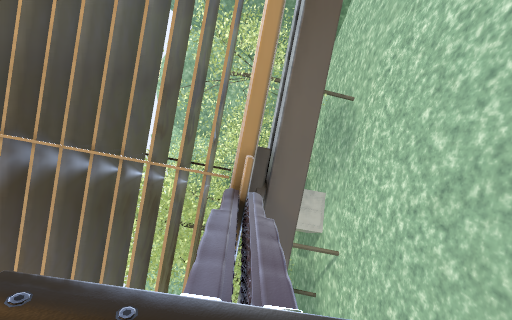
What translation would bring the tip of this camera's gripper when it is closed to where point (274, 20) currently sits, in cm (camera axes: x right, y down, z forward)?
(2.6, -14.2, -0.3)

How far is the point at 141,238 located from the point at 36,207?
88 mm

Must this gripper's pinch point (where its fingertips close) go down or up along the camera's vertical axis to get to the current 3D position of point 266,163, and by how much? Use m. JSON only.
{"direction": "up", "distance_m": 0.031}

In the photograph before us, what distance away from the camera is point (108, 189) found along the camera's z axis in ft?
0.777

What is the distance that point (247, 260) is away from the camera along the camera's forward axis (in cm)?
12.1

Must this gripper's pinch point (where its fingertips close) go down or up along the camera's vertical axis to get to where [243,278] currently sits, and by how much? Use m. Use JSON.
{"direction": "down", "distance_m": 0.021}

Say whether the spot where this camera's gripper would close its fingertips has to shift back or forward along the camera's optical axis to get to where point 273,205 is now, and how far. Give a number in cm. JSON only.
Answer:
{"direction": "forward", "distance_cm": 7.8}

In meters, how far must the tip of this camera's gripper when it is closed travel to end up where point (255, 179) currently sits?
0.078

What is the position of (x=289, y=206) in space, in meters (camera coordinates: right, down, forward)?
(0.036, 0.050, 0.284)

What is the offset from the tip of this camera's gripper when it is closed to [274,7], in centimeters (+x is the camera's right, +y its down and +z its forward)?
(2.6, -15.1, -0.4)

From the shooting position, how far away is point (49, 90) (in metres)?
0.203

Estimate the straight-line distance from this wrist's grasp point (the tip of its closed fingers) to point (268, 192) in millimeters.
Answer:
81

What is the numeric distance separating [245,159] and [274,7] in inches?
4.64

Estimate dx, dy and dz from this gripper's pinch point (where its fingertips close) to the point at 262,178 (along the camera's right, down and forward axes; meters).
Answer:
(0.019, -0.015, 0.076)

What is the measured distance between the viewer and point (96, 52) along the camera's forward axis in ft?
0.713

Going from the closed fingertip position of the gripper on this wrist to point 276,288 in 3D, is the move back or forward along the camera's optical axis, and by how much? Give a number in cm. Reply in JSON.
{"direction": "back", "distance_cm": 10.8}

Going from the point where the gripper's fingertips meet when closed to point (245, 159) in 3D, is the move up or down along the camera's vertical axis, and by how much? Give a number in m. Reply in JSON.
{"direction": "up", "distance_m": 0.035}

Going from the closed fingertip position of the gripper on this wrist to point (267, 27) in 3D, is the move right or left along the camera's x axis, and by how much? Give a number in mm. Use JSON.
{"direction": "right", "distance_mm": 21}

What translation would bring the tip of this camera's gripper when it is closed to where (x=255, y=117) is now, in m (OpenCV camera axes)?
(0.011, -0.068, 0.001)
